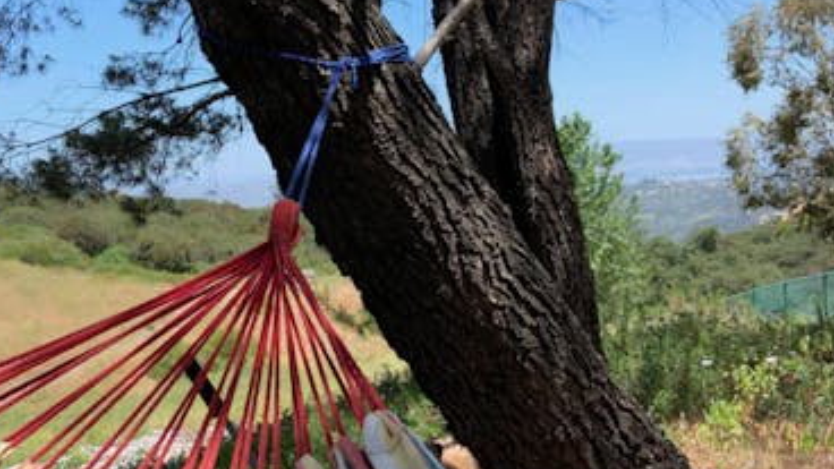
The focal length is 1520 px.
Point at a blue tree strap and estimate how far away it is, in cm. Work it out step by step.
Pixel: (325, 103)
Edges: (286, 195), (332, 60)
Size in pixels = √((332 - 286)² + (195 - 60)²) = 143 px
Physical size ≈ 28.0 cm
Depth = focal length × physical size / size in pixels = 1520 × 28.0 / 143 = 297.6 cm
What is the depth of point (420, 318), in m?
3.17
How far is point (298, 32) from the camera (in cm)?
295.8
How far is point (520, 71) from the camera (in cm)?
353.5
